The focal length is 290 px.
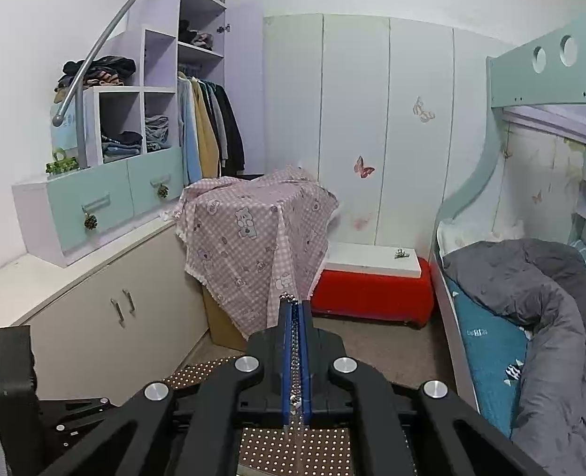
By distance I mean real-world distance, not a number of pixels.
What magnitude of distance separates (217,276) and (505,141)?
179.4cm

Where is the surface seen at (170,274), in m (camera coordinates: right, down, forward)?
(-0.528, 0.157, 1.165)

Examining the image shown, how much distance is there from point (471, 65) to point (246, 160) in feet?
4.965

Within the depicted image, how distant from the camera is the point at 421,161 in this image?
1548 mm

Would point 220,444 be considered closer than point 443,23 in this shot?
Yes

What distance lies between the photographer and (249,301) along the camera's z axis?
1.254m

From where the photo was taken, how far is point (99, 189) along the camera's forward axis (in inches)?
33.28

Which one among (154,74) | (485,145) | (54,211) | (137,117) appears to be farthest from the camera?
(485,145)

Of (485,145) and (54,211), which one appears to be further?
(485,145)

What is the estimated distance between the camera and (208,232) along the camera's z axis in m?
1.230

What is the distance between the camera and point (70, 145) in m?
0.830

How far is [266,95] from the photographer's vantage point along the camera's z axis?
1.625m

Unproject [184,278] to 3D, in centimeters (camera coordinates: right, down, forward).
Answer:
(-49.9, 18.6, 126.6)

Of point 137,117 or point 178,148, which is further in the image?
point 178,148

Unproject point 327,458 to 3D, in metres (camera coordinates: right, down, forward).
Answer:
(0.053, 0.332, 0.341)

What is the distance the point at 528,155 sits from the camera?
130.1cm

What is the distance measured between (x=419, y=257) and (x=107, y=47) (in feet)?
6.898

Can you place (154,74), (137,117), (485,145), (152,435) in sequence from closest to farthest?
(152,435) < (137,117) < (154,74) < (485,145)

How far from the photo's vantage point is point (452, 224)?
62.44 inches

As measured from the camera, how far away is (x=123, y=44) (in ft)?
2.854

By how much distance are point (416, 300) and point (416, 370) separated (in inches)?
15.70

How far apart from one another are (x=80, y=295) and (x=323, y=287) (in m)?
1.221

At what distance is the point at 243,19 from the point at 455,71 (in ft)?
4.244
